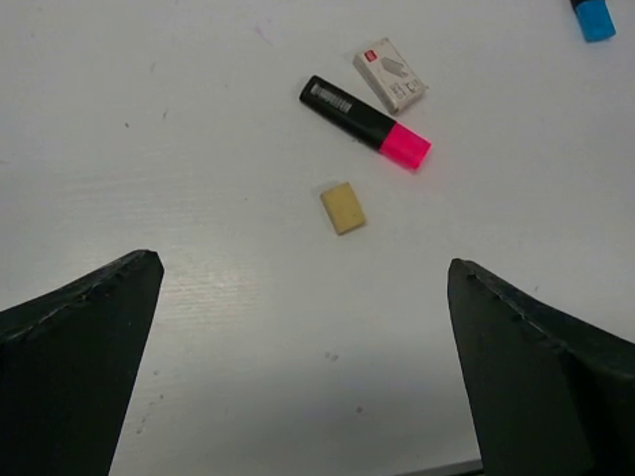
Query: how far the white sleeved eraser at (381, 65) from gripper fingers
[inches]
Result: 11.6 in
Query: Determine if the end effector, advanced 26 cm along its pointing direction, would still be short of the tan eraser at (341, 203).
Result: no
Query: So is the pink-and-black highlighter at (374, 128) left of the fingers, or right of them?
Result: right
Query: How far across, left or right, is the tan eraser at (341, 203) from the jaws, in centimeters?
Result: 1.9 cm right
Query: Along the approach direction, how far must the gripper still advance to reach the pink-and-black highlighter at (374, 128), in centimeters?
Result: 21.6 cm
